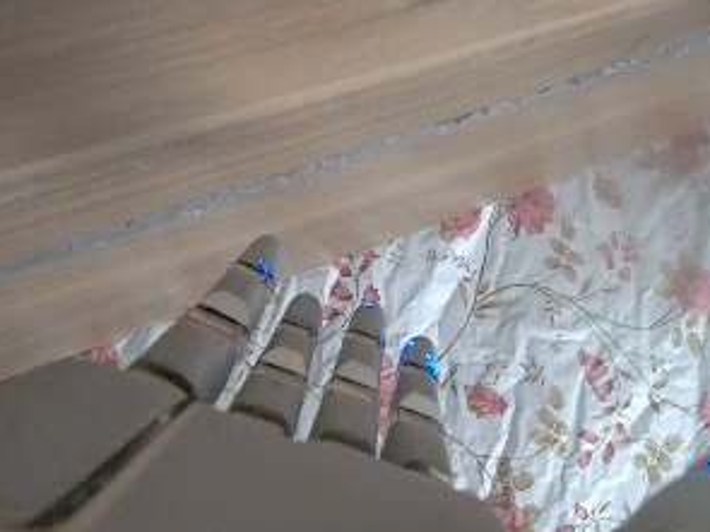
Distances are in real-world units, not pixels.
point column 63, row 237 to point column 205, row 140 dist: 9.3 centimetres
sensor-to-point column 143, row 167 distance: 24.1 centimetres
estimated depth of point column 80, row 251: 29.9 centimetres
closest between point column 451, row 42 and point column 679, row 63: point column 451, row 42
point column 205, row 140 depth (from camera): 23.9 centimetres
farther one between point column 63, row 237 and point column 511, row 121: point column 511, row 121
